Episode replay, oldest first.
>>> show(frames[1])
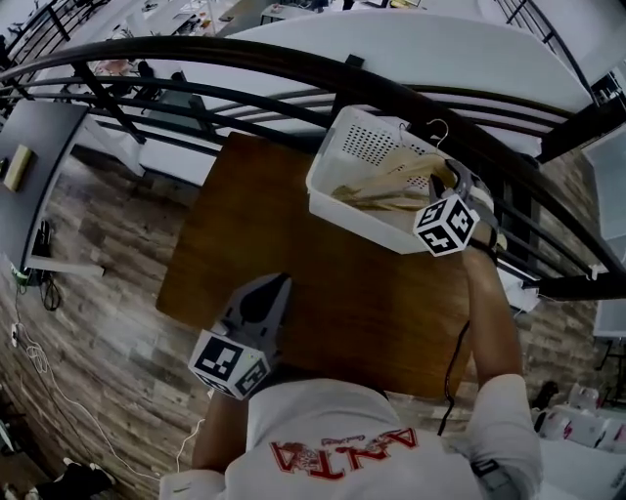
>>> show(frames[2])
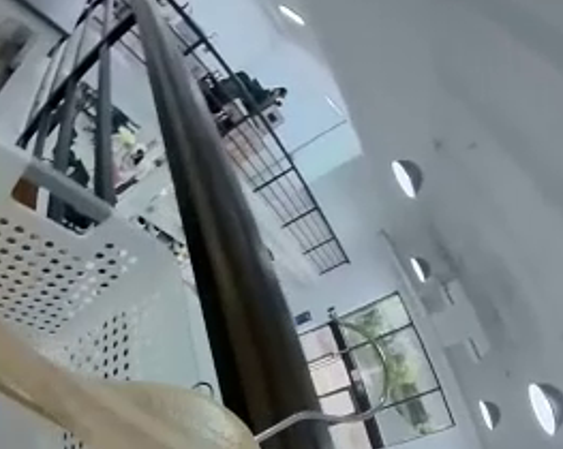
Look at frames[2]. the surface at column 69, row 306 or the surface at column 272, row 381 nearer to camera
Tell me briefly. Going with the surface at column 272, row 381.
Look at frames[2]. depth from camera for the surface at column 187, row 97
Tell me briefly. Close to 53.4 cm.
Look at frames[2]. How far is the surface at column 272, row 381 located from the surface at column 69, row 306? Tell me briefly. About 24.1 cm, straight-line.
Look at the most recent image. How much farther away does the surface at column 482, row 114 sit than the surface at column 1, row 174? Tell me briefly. Looks like 380.9 cm.
